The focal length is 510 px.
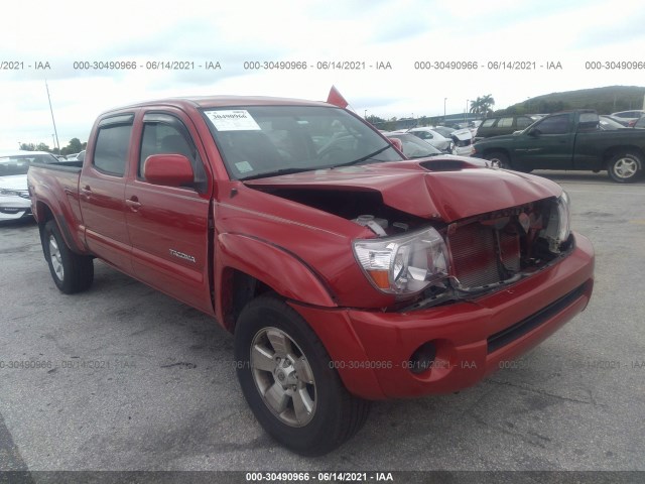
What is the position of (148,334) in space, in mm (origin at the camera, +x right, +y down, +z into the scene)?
(-1418, 752, 4125)

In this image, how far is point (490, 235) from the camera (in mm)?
2617

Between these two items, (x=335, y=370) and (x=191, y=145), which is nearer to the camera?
(x=335, y=370)

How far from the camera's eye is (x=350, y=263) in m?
2.13

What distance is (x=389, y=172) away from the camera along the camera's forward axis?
2607 millimetres

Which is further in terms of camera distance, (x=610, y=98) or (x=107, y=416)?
(x=610, y=98)

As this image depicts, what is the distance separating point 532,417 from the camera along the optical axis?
2.71m

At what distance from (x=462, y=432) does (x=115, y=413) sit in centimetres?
198

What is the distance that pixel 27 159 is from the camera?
11383 millimetres

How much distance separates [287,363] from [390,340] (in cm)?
68

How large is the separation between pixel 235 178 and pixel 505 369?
2072 millimetres

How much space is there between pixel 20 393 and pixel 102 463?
1.12 metres

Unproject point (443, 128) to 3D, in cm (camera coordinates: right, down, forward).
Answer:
(595, -555, 2475)

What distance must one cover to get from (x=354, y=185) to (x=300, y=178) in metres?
0.48

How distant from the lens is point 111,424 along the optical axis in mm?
2873

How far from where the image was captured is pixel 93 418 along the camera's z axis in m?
2.93

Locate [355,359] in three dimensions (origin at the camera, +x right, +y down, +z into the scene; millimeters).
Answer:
(136, 488, 2102)

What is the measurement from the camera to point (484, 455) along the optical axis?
2451 mm

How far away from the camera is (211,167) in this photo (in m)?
2.97

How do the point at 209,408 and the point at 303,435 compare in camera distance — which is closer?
the point at 303,435

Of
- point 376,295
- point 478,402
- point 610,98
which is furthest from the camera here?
point 610,98

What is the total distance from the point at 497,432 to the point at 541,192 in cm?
128

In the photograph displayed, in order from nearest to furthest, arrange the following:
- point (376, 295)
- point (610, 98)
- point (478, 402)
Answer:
point (376, 295) < point (478, 402) < point (610, 98)
